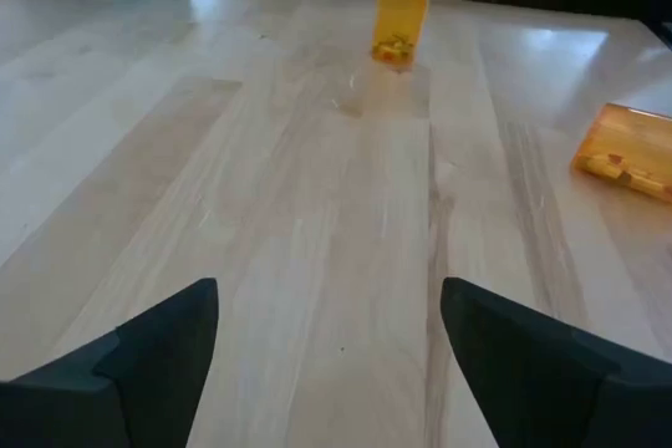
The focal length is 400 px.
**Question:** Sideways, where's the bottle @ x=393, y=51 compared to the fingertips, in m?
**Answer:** 0.072 metres right

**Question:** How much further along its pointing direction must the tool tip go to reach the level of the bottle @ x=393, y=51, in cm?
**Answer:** 27.6 centimetres

